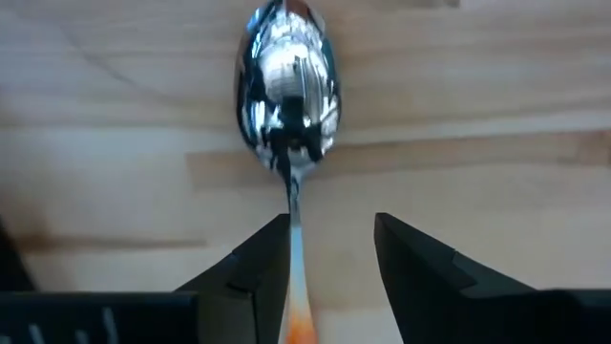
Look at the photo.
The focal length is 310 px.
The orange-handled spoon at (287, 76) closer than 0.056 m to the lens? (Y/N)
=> N.
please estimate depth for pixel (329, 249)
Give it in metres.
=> ~0.14 m.
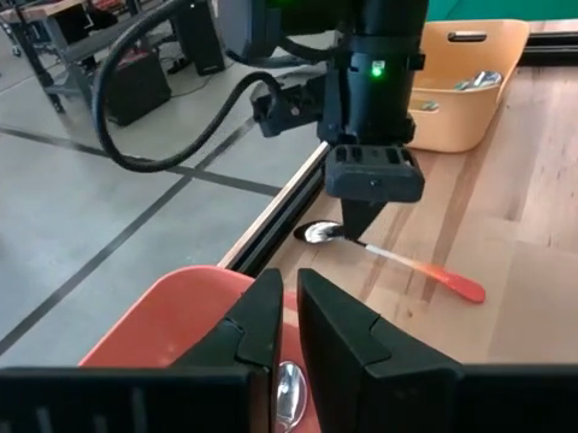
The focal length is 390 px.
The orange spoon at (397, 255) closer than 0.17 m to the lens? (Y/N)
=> N.
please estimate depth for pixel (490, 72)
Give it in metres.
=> ~0.51 m.
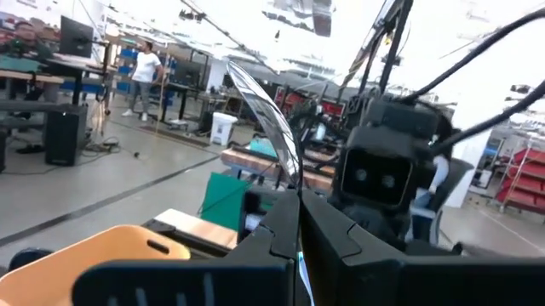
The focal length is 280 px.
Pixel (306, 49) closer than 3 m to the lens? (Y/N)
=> N.
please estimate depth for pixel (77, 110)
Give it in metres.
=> ~2.92 m.
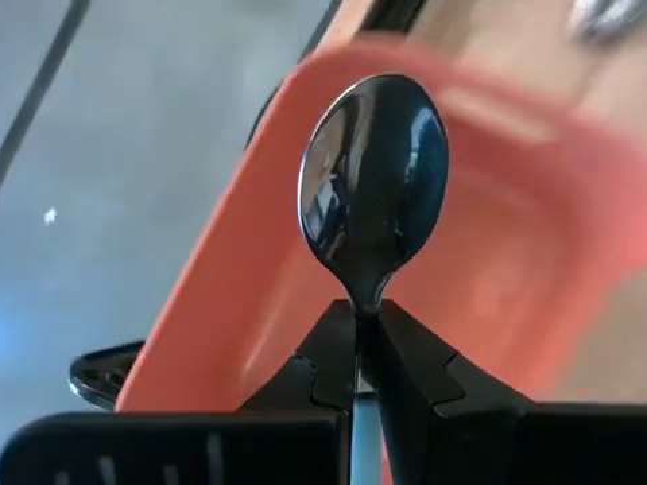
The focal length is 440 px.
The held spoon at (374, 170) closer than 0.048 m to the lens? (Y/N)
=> N.
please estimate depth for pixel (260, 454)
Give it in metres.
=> ~0.03 m.
